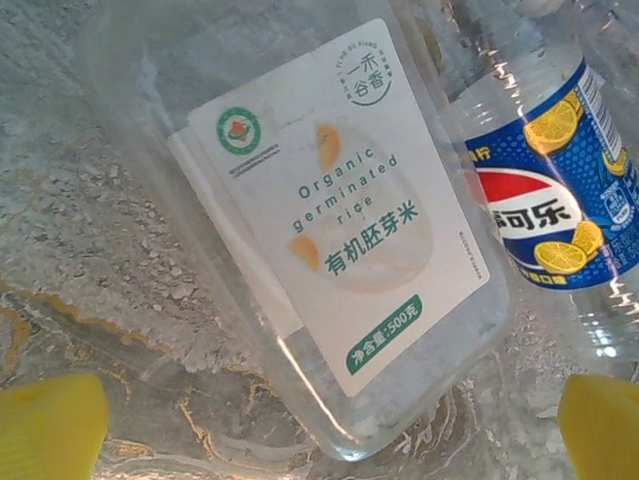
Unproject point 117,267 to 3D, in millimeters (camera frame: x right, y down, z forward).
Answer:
(-65, 9, 150)

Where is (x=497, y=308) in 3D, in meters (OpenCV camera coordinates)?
(0.058, 0.023, 0.152)

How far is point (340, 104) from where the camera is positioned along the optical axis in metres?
0.12

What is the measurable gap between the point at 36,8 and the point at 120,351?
4.21 inches

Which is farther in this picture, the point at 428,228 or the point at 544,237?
the point at 544,237

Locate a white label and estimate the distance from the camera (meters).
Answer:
[331, 213], 0.124 meters

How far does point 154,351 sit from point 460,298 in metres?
0.10

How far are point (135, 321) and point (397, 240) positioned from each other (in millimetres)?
90

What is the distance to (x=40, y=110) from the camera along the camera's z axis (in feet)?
0.45

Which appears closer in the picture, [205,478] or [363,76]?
[363,76]

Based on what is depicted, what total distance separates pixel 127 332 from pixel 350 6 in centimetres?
12.1

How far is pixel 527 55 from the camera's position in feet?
0.47

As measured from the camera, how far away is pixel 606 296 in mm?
215

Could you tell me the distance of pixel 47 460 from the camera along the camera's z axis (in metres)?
0.08

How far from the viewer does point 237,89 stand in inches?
4.30

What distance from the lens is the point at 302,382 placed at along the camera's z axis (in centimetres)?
12.8

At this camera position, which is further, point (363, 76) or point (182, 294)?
point (182, 294)

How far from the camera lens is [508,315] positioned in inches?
6.11

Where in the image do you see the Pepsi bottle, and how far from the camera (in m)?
(561, 197), 0.159 m
